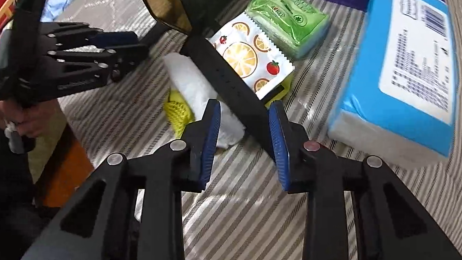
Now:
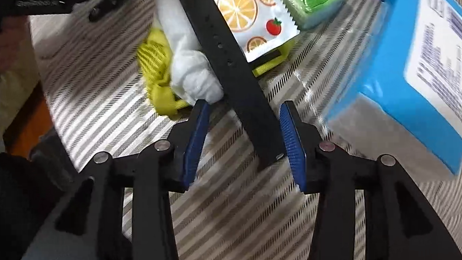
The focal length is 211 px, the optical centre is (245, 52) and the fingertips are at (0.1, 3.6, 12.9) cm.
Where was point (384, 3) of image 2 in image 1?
[366, 15]
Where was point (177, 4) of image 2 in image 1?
[188, 64]
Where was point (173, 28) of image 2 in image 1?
[189, 86]
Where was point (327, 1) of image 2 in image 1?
[313, 30]
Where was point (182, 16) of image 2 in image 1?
[195, 74]
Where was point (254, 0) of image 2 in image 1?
[253, 50]
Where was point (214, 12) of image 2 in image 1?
[222, 64]
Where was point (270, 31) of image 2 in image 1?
[271, 72]
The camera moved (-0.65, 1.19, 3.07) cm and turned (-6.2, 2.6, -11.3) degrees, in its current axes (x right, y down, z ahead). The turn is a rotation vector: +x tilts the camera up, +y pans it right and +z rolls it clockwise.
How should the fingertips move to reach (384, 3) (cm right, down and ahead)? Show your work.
In image 1: (366, 15)
Lens distortion: too large to triangulate
Depth by eye ≈ 16.7 cm
Right of the camera ≈ 13.5 cm
Down from the camera ≈ -4.6 cm
Offset = (right, down, depth) − fingertips = (13.5, -4.6, 16.7) − (0.1, 3.6, 12.9) = (13.4, -8.2, 3.8) cm
Between the fingers? no
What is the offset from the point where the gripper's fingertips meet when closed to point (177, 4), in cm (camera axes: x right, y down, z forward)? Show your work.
In image 1: (188, 64)
Lens distortion: too large to triangulate
Depth by eye ≈ 12.3 cm
Right of the camera ≈ -4.2 cm
Down from the camera ≈ -2.9 cm
Offset = (right, down, depth) − fingertips = (-4.2, -2.9, 12.3) − (0.1, 3.6, 12.9) = (-4.3, -6.5, -0.6) cm
Between the fingers? no
